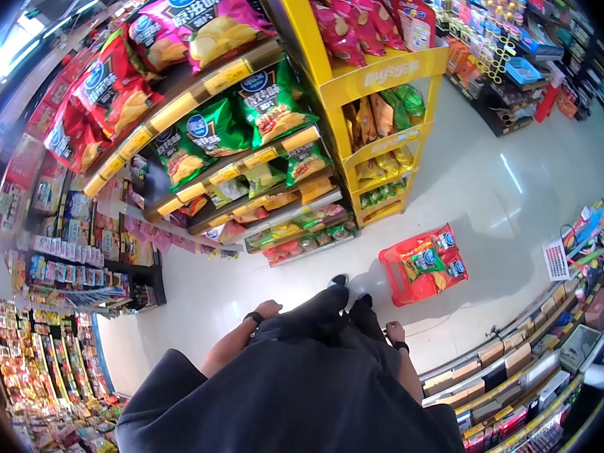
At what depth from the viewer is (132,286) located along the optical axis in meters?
1.547

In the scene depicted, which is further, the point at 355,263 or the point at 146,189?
the point at 355,263

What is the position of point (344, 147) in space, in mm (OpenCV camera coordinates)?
(125, -229, 637)

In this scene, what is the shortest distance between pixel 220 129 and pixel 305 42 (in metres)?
0.249

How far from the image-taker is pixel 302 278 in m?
1.695

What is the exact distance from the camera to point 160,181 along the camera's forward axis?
66.5 cm

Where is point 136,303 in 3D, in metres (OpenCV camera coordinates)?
(-1.436, 0.683, 1.551)

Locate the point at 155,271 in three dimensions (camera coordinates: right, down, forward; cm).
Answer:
(-139.3, 43.4, 185.5)

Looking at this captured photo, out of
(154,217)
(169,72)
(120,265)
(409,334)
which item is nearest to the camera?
(169,72)

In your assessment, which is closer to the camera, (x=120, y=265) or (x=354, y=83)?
(x=354, y=83)

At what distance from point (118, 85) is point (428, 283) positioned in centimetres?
124.5

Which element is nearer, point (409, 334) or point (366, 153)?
point (366, 153)

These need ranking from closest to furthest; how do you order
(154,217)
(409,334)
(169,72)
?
(169,72)
(154,217)
(409,334)

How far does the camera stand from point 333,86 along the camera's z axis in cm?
40.3

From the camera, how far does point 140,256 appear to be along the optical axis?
1698mm

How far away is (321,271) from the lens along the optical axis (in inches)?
62.94

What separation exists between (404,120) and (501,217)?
4.886ft

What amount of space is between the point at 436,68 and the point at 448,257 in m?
0.782

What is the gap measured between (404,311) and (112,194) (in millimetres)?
1698

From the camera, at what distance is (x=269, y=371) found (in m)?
0.262

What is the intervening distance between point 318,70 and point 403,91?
0.310 meters

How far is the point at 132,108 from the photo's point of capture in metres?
0.307

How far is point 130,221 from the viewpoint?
1.859ft
